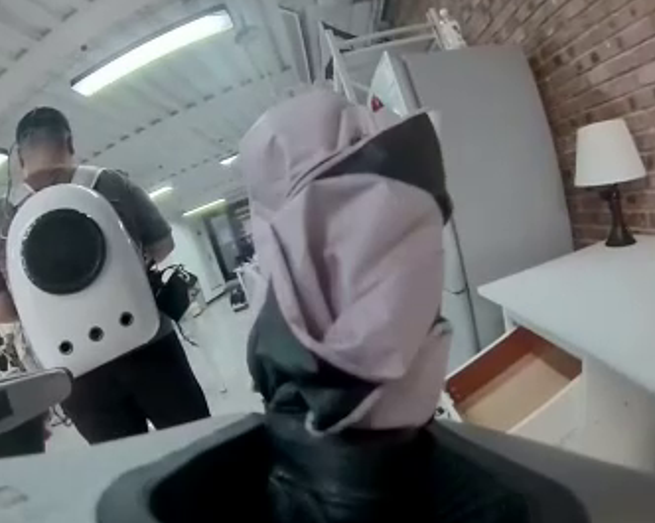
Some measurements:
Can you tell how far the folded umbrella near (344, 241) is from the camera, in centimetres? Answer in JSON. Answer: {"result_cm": 8.4}
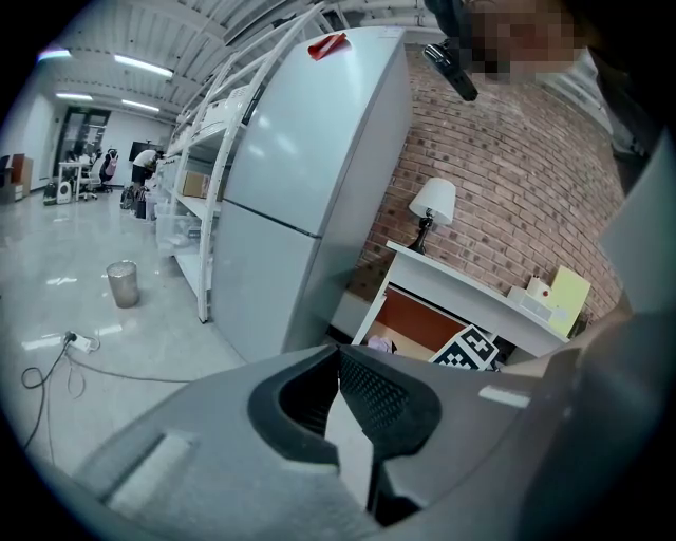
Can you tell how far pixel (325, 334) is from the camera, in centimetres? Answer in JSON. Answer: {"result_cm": 105.5}
